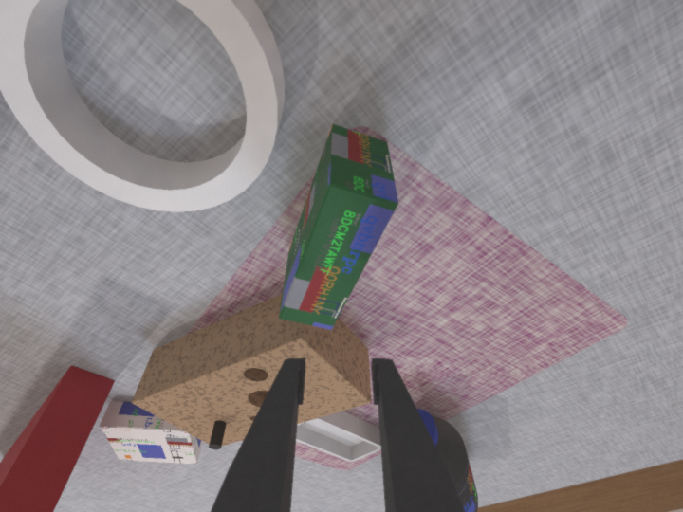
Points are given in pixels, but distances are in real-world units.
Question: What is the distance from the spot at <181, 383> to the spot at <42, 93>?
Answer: approximately 16.7cm

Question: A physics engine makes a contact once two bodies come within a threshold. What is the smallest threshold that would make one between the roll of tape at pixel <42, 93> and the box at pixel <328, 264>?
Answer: approximately 2.2cm

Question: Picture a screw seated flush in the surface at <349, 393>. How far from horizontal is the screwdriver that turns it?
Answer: approximately 90°

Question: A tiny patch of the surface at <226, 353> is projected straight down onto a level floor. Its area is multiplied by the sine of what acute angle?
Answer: approximately 0°

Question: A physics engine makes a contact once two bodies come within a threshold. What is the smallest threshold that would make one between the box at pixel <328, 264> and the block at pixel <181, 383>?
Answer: approximately 2.3cm

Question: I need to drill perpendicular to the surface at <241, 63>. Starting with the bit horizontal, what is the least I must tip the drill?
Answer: approximately 90°

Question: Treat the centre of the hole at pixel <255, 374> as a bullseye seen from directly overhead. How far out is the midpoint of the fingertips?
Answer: approximately 9.1cm

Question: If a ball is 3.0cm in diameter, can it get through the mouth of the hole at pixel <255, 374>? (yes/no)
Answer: no

